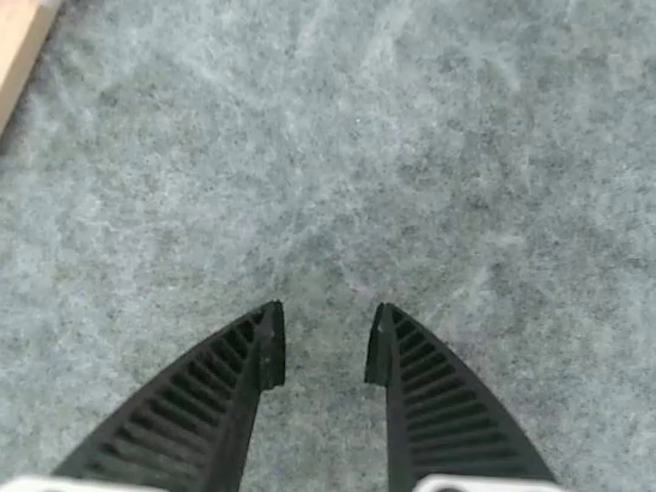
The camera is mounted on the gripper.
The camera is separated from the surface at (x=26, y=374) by 13.4 cm.
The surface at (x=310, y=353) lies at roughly 14.1 cm from the camera.
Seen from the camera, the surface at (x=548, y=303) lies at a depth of 15.0 cm.
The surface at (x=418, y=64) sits 14.4 cm from the camera.
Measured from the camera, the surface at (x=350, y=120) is 14.2 cm away.
